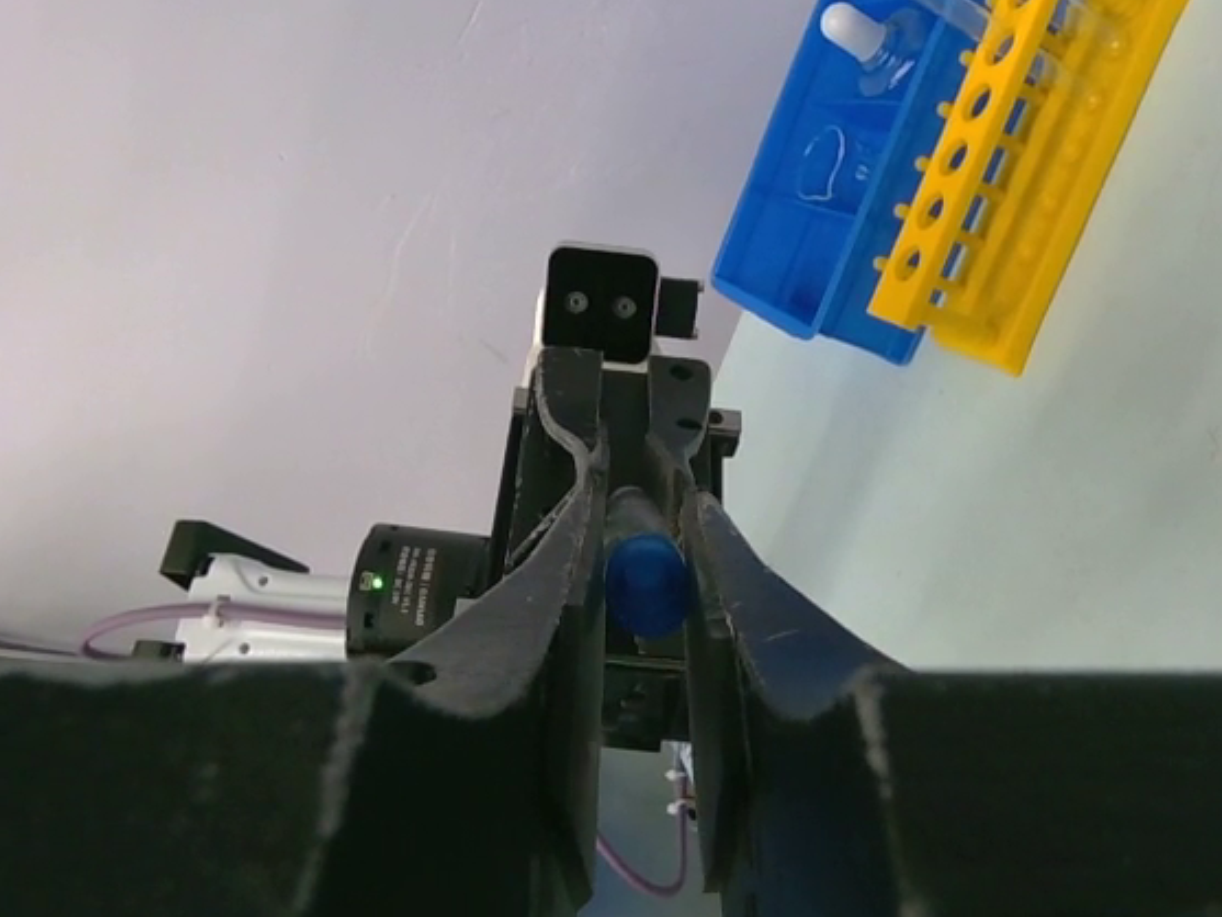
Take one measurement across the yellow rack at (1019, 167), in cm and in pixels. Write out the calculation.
True size ≈ 10.4 cm
Edge pixels: (944, 104), (1104, 175)
Apparent size = √((1104 − 944)² + (175 − 104)²) = 175 px
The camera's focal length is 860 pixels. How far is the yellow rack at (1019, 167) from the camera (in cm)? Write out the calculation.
Distance from the camera = focal length × true size ÷ apparent size = 860 × 10.4 ÷ 175 = 51.1 cm
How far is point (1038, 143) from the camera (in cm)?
51.0
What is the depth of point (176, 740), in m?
0.032
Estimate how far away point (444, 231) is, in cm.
80.6
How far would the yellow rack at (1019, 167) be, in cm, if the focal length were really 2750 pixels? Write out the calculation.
Distance from the camera = focal length × true size ÷ apparent size = 2750 × 10.4 ÷ 175 = 163.4 cm
